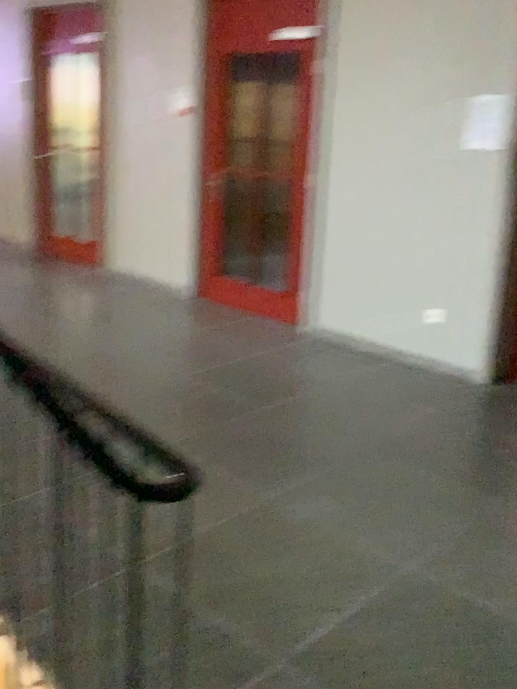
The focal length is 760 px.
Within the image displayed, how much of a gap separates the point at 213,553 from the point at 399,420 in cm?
154

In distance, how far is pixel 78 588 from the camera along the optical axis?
7.77ft

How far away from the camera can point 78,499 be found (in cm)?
289

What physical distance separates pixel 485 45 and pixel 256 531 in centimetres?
314

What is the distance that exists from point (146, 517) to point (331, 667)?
38.8 inches

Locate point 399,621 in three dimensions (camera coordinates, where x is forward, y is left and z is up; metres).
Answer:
(2.39, -0.44, -0.86)

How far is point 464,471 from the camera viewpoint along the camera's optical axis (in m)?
3.40

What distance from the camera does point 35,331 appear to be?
4.87 meters

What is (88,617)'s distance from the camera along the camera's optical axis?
2.29 m

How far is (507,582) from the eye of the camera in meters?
2.61

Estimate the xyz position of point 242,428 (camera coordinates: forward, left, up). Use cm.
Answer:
(372, 8, -41)

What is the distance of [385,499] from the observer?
313 cm

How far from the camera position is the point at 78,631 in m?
2.21

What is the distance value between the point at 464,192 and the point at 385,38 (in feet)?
3.73

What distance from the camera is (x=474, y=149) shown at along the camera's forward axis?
447cm

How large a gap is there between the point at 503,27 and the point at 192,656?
3724 millimetres

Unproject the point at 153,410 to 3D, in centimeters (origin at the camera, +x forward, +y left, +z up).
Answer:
(387, 53, -33)

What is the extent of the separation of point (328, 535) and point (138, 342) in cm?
244
